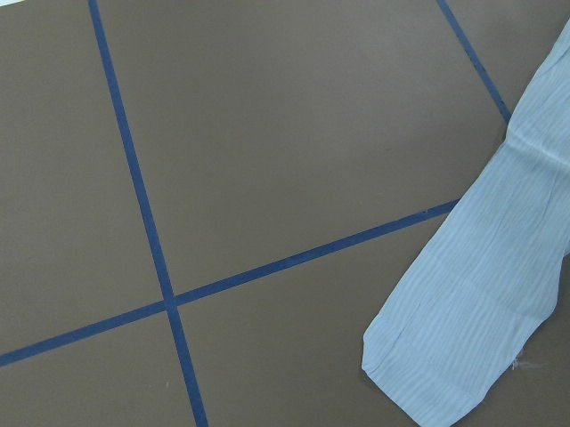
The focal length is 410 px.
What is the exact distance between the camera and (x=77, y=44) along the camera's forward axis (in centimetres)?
47.2

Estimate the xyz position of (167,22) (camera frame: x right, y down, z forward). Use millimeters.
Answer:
(-137, -226, 483)

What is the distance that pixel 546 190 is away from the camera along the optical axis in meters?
0.429

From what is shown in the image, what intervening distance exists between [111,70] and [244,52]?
0.491 ft

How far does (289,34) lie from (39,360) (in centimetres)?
42.5

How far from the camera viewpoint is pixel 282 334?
38.3 centimetres

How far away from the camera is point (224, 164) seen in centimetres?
43.2

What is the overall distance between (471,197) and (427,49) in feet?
0.610

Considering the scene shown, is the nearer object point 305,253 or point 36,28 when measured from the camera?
point 305,253

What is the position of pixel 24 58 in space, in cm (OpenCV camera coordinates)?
(-29.4, -17.8, 46.5)

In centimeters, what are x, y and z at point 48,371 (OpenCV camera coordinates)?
(-21.1, 13.9, 36.8)

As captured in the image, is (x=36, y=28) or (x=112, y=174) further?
(x=36, y=28)

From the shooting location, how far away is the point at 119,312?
15.17 inches

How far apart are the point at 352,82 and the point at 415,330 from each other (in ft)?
0.896

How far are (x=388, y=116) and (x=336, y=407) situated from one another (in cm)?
29.9

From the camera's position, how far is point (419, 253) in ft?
1.343

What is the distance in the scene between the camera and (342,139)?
44.4 cm

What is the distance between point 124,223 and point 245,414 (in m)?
0.213

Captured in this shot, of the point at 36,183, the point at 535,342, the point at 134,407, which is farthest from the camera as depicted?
the point at 36,183

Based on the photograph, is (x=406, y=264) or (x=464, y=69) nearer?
(x=406, y=264)

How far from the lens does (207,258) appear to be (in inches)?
15.84

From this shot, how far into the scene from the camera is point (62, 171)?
0.425 m

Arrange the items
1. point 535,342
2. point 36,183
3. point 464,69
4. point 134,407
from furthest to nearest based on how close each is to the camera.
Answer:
point 464,69 → point 36,183 → point 535,342 → point 134,407
